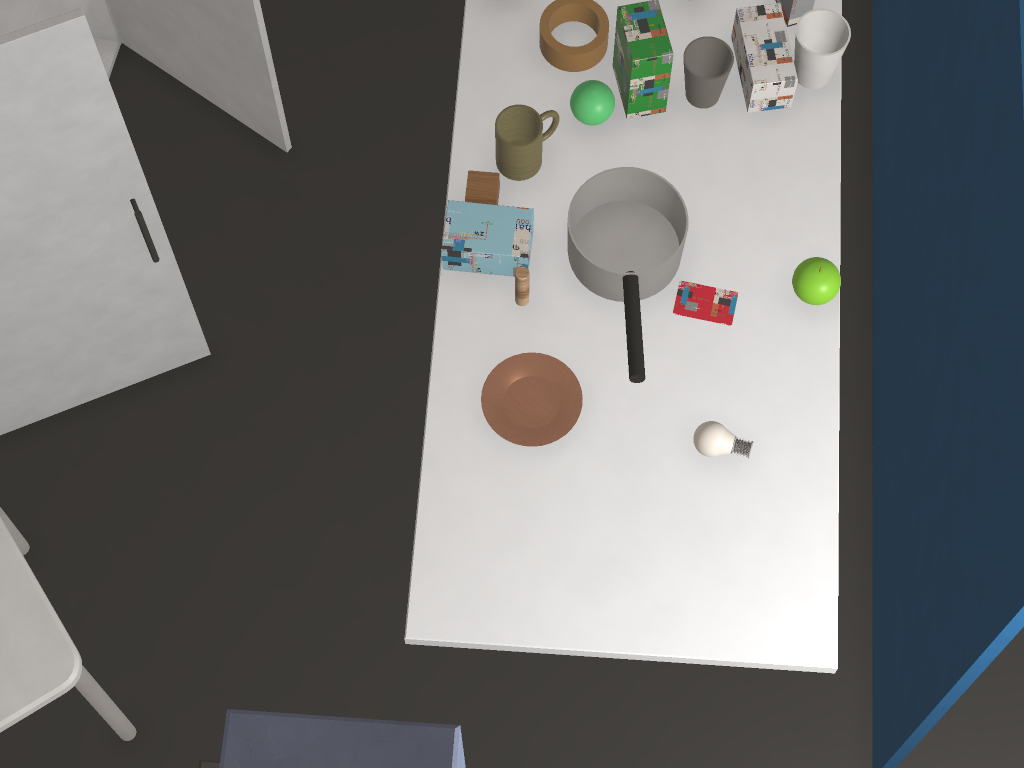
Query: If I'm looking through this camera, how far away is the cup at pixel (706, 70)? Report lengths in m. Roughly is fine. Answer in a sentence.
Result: Judging by eye, the cup at pixel (706, 70) is 2.9 metres from the camera.
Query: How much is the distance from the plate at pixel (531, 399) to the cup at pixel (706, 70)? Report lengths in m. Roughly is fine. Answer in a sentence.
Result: The actual distance between the plate at pixel (531, 399) and the cup at pixel (706, 70) is close to 0.6 metres.
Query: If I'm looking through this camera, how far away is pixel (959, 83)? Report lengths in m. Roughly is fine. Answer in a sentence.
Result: Relative to the camera, pixel (959, 83) sits at a depth of 2.8 metres.
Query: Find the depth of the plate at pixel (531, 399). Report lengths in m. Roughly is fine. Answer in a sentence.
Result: In camera coordinates, the plate at pixel (531, 399) has a depth of 2.7 metres.
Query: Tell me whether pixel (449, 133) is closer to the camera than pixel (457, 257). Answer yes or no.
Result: No
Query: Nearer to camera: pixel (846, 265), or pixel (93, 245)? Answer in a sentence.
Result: Comparing pixel (846, 265) with pixel (93, 245), the nearer to the camera is pixel (93, 245).
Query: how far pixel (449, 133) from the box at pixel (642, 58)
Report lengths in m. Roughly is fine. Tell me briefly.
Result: Straight-line distance, pixel (449, 133) to the box at pixel (642, 58): 0.9 metres.
